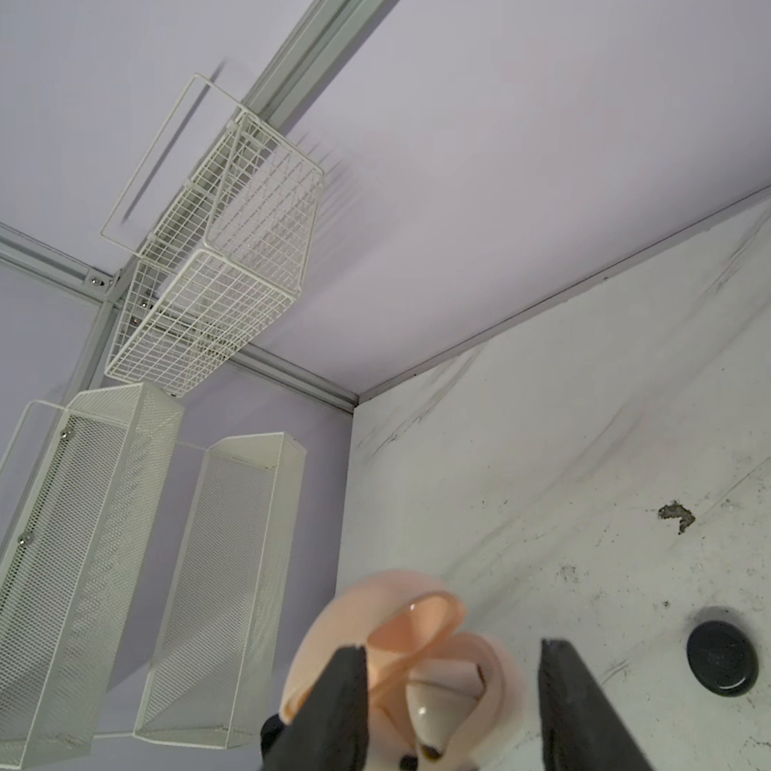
<question>Is the black case at [722, 657] narrow enough for fingers limited to a 20 mm opening?</question>
<answer>No</answer>
<question>Move the black case at [722, 657], not the camera: which way, horizontally, gets it centred in the image?</question>
<answer>Left</answer>
<question>On the screen, which way vertically is the dark chip from the black case at [722, 657]? Up or down?</question>
<answer>Up</answer>
